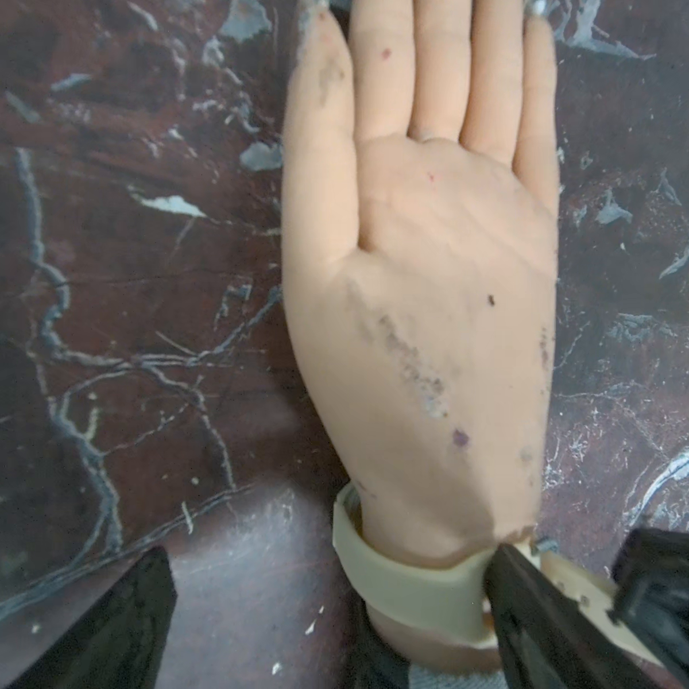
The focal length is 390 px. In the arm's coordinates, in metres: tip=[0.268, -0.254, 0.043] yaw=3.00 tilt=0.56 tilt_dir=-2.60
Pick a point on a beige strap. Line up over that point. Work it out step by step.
Beige strap: at (409, 590)
Going straight down, the gripper lands at: (286, 504)
Error right in the picture ≈ 0.018 m
Error up in the picture ≈ -0.007 m
Picture right, in the arm's axes = (cos(yaw), sin(yaw)) = (cos(3.00), sin(3.00)) = (-0.990, 0.141)
Picture up, in the arm's axes = (-sin(yaw), cos(yaw)) = (-0.141, -0.990)
Move = error right × picture right + error up × picture up = 0.018 × (-0.990, 0.141) + (-0.007) × (-0.141, -0.990) = (-0.017, 0.009) m
Target = tip + move = (0.268, -0.254) + (-0.017, 0.009) = (0.251, -0.245) m
Distance to move = √((-0.017)² + 0.009²) = 0.019 m
Lined up before moving (within 0.02 m)? 0.019 < 0.02, so yes
